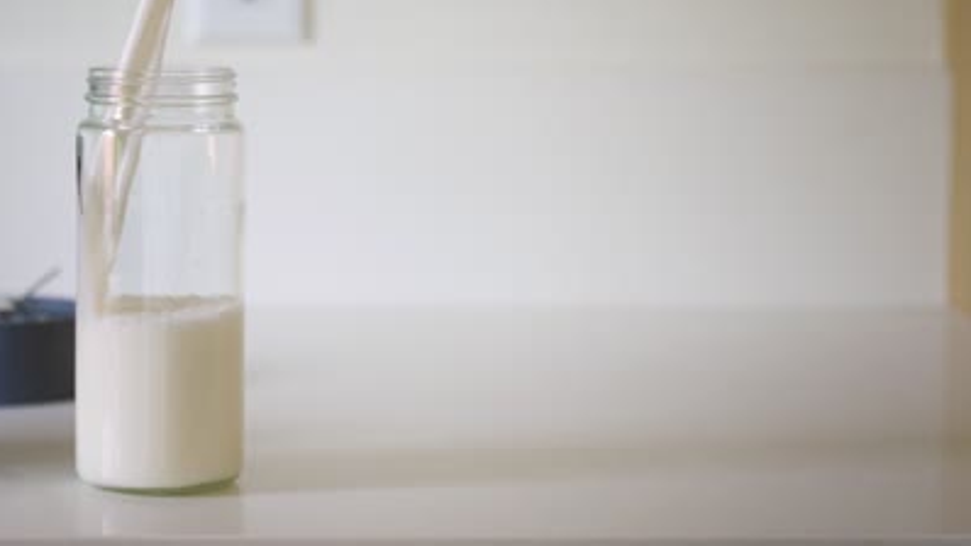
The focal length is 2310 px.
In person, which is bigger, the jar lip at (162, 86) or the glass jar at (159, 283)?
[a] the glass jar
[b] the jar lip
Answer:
a
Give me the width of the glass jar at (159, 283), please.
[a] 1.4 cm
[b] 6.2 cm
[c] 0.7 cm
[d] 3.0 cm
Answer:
b
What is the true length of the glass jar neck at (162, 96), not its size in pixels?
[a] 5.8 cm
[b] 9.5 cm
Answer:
a
